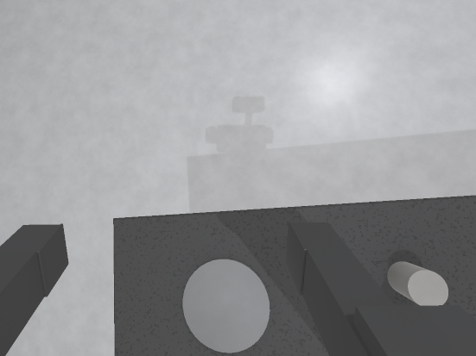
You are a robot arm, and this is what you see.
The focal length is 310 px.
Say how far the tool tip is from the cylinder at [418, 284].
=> 231 millimeters
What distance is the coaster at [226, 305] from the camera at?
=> 301 millimeters
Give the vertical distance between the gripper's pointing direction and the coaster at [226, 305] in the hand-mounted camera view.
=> 160 millimeters down
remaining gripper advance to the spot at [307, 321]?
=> 128 millimeters
